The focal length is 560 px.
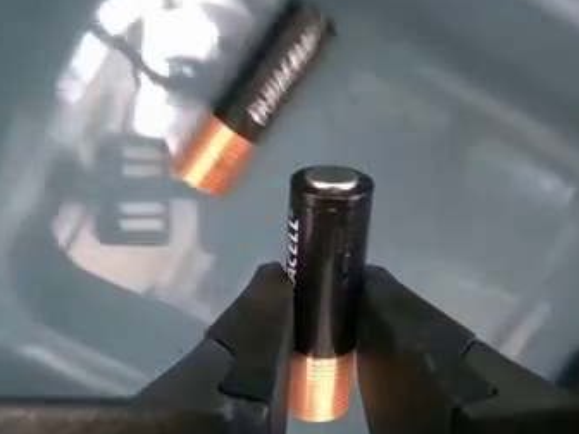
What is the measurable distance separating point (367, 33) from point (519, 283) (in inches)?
3.18

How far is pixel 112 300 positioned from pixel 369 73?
9.3cm

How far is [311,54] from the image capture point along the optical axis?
0.460 ft

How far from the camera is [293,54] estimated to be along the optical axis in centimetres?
13.7

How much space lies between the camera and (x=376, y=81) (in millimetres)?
143

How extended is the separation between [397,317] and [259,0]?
0.093 meters

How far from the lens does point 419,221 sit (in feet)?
0.500

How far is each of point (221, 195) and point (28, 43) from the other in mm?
63

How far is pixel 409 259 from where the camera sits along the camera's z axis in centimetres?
15.5

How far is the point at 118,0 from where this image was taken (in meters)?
0.137

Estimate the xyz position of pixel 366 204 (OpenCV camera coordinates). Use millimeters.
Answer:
(12, -2, 90)

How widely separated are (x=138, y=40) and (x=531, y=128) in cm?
10.4

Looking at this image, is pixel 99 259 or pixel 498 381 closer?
pixel 498 381

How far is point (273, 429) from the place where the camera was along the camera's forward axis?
6.5cm

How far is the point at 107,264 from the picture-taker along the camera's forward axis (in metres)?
0.152

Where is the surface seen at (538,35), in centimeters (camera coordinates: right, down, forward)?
(6.1, -4.5, 13.7)

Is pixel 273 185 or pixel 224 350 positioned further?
pixel 273 185

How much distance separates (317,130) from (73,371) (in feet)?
0.324

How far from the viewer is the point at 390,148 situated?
0.483 ft

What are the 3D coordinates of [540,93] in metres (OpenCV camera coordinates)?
(0.064, -0.032, 0.145)

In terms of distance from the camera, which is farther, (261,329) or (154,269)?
(154,269)
